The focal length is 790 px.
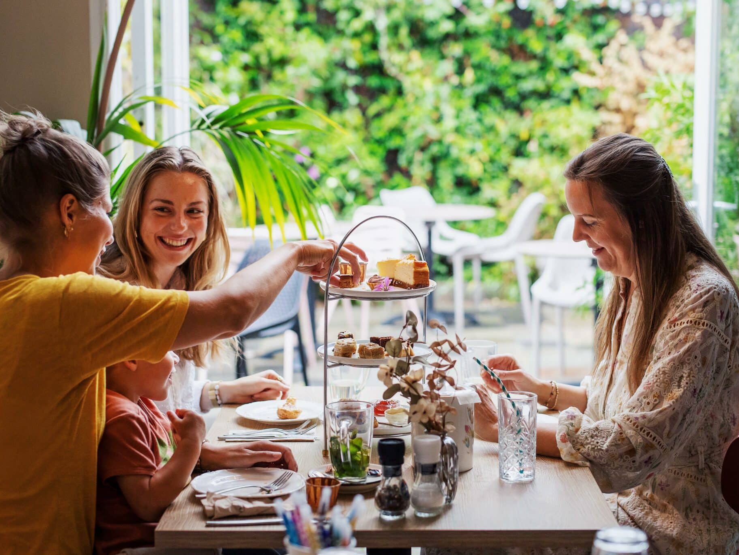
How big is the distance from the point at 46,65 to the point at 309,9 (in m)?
4.94

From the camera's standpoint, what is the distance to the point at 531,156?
24.4 ft

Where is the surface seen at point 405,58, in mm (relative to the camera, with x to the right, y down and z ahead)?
(335, -2038, 7384)

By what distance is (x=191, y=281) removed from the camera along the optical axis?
2327 millimetres

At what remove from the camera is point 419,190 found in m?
6.72

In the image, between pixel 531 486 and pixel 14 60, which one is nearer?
pixel 531 486

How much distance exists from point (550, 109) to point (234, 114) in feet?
17.4

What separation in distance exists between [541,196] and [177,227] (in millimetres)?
4846

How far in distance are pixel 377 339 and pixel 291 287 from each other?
8.30 feet

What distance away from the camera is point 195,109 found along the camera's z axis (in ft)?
8.60

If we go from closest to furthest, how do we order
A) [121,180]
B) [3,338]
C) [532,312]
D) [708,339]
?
1. [3,338]
2. [708,339]
3. [121,180]
4. [532,312]

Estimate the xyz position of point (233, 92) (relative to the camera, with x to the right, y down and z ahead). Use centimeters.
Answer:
(-125, -169, 727)

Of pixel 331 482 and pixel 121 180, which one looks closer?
pixel 331 482

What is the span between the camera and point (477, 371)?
7.32ft

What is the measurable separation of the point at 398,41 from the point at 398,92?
18.6 inches

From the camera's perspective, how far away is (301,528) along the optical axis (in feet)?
3.34

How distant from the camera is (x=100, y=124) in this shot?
2623mm

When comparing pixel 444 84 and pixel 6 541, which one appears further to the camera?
pixel 444 84

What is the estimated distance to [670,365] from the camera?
1593mm

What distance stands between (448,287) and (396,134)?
60.5 inches

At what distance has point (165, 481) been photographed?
145 centimetres

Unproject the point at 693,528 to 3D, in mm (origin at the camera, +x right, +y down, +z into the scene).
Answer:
(668, 518, 1628)

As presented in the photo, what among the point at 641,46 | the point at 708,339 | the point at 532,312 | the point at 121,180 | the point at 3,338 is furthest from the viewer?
the point at 641,46
